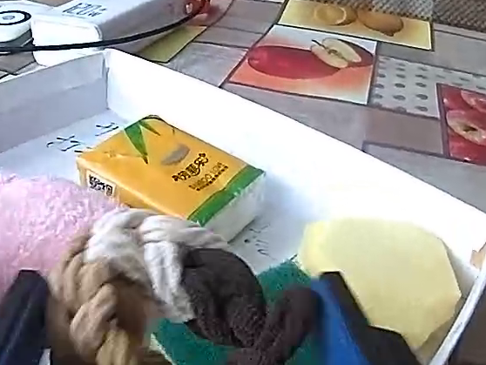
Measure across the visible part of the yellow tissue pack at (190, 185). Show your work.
Physical size: about 8.3 cm
Opposite edges: (96, 137), (256, 219)
Apparent size = sqrt((256 - 96)^2 + (219 - 137)^2) = 180 px
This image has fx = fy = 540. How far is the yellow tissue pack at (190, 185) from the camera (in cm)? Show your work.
Depth = focal length * physical size / apparent size = 540 * 8.3 / 180 = 24.9 cm
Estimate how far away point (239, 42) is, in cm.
46.5
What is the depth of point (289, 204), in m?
0.25
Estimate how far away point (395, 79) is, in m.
0.40
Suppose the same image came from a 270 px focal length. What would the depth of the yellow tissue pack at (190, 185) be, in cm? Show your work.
Depth = focal length * physical size / apparent size = 270 * 8.3 / 180 = 12.4 cm
